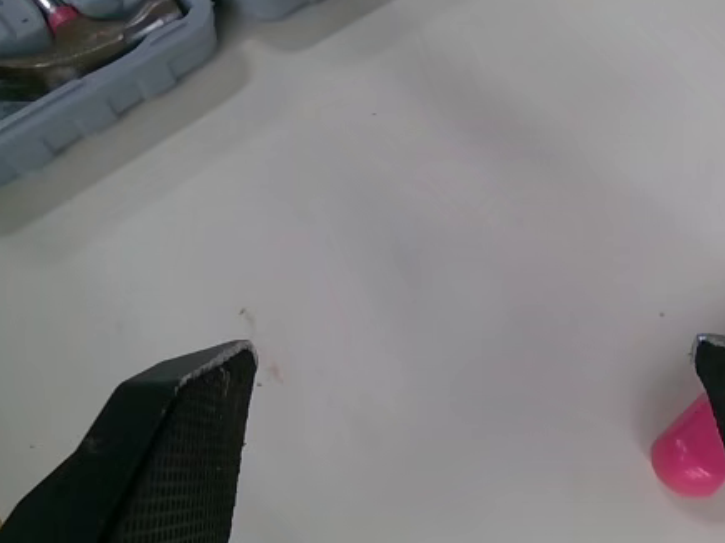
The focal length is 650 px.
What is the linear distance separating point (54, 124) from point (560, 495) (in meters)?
0.205

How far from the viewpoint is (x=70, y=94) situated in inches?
9.28

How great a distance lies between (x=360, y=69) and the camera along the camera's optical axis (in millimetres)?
248

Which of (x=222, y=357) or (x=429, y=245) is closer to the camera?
(x=222, y=357)

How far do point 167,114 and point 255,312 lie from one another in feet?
0.280

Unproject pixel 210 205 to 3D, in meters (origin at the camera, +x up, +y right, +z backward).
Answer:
(0.022, -0.051, -0.228)

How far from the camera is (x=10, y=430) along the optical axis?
201 millimetres

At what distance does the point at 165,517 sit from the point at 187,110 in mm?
200

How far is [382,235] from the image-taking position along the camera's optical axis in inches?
8.66

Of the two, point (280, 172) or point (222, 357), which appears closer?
point (222, 357)

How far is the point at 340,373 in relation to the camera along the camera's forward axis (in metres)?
0.202

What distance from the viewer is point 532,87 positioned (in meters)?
0.242

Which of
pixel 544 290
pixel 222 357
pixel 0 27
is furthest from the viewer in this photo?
pixel 0 27

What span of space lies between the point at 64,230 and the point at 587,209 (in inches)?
7.02

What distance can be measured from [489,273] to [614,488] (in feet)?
0.253

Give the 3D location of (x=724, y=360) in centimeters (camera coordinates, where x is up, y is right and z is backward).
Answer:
(-1.3, 5.2, -8.8)

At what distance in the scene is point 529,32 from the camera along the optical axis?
252 millimetres

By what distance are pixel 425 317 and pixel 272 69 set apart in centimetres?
11.3

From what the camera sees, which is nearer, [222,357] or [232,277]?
[222,357]

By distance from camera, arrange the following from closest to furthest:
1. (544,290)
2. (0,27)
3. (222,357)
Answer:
(222,357), (544,290), (0,27)

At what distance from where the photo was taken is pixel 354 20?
0.843 feet

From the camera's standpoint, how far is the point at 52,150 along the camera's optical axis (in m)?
0.237

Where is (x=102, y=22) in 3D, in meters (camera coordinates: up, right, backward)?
(0.091, -0.095, -0.250)
